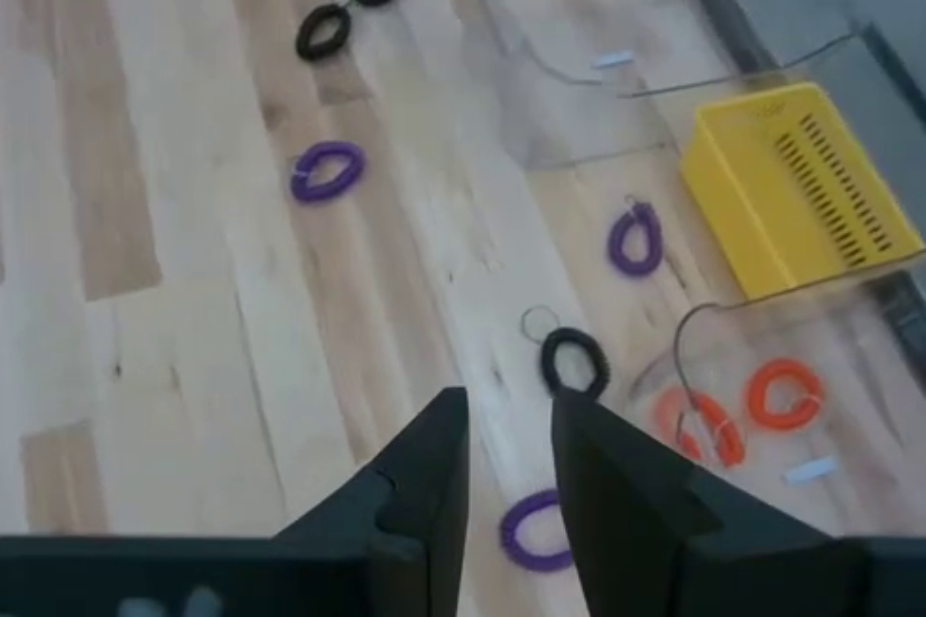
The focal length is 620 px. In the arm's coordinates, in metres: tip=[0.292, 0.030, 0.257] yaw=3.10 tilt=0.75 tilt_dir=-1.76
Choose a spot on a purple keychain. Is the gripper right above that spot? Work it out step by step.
Purple keychain: at (308, 192)
Spot straight below the gripper: (408, 506)
Gap right in the picture ≈ -0.075 m
Gap up in the picture ≈ 0.206 m
Picture right, in the arm's axes = (cos(yaw), sin(yaw)) = (cos(3.10), sin(3.10)) = (-0.999, 0.042)
Picture up, in the arm's axes = (-sin(yaw), cos(yaw)) = (-0.042, -0.999)
Move = gap right · picture right + gap up · picture up = -0.075 · (-0.999, 0.042) + 0.206 · (-0.042, -0.999) = (0.066, -0.209) m
New position = tip + move = (0.292, 0.030) + (0.066, -0.209) = (0.358, -0.179) m
Length of the move = √(0.066² + (-0.209)²) = 0.219 m
Lined up (within 0.02 m)? 0.219 ≥ 0.02, so no
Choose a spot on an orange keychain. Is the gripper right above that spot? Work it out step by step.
Orange keychain: at (788, 420)
Spot straight below the gripper: (408, 506)
Gap right in the picture ≈ 0.248 m
Gap up in the picture ≈ 0.054 m
Picture right, in the arm's axes = (cos(yaw), sin(yaw)) = (cos(3.10), sin(3.10)) = (-0.999, 0.042)
Picture up, in the arm's axes = (-sin(yaw), cos(yaw)) = (-0.042, -0.999)
Move = gap right · picture right + gap up · picture up = 0.248 · (-0.999, 0.042) + 0.054 · (-0.042, -0.999) = (-0.250, -0.044) m
New position = tip + move = (0.292, 0.030) + (-0.250, -0.044) = (0.042, -0.014) m
Length of the move = √((-0.250)² + (-0.044)²) = 0.254 m
Lined up (within 0.02 m)? 0.254 ≥ 0.02, so no
